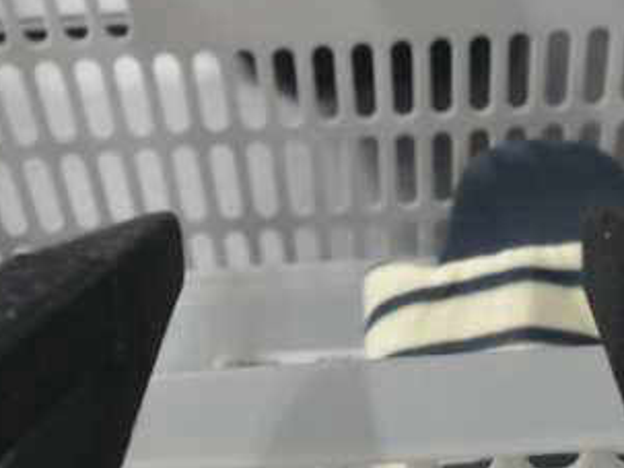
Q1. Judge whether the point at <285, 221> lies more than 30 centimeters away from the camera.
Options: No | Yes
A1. Yes

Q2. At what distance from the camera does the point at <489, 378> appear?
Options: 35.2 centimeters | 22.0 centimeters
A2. 22.0 centimeters

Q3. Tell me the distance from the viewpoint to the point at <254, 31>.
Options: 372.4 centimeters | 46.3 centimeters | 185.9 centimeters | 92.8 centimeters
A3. 46.3 centimeters

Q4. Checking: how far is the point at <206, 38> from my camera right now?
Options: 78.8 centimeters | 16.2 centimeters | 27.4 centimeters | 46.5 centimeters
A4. 46.5 centimeters

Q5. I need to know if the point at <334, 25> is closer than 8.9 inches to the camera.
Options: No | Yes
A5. No

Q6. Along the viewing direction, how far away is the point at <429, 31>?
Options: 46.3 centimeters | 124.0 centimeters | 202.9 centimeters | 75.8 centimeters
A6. 46.3 centimeters

